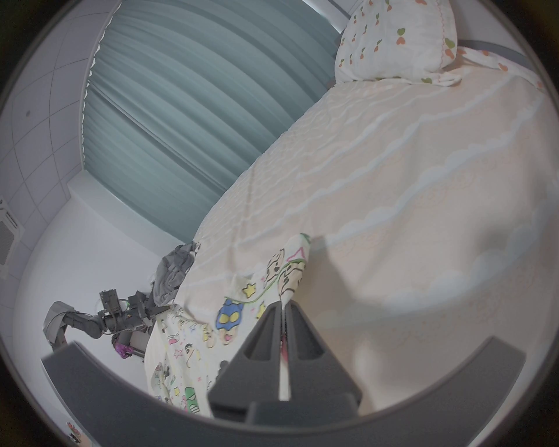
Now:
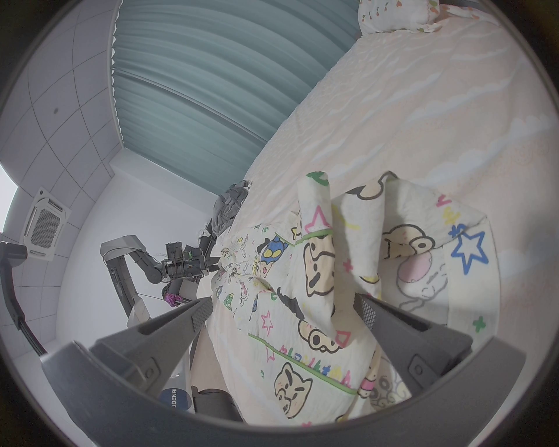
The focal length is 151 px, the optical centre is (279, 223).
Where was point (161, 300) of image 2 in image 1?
[112, 351]
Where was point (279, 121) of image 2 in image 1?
[240, 169]
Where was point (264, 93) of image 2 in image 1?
[226, 138]
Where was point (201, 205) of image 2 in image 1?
[153, 245]
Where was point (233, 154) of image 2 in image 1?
[191, 197]
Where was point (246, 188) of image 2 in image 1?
[193, 253]
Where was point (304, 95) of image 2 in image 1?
[266, 147]
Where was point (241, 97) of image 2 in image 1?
[202, 139]
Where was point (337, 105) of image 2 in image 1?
[294, 197]
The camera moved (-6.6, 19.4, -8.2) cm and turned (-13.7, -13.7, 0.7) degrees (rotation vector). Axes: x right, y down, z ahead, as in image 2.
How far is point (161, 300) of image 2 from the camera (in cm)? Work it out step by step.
Same point in image 1: (112, 351)
Lens distortion: too large to triangulate
Depth by eye ≈ 198.4 cm
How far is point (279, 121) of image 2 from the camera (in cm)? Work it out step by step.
Same point in image 1: (240, 169)
Lens distortion: too large to triangulate
Depth by eye ≈ 132.8 cm
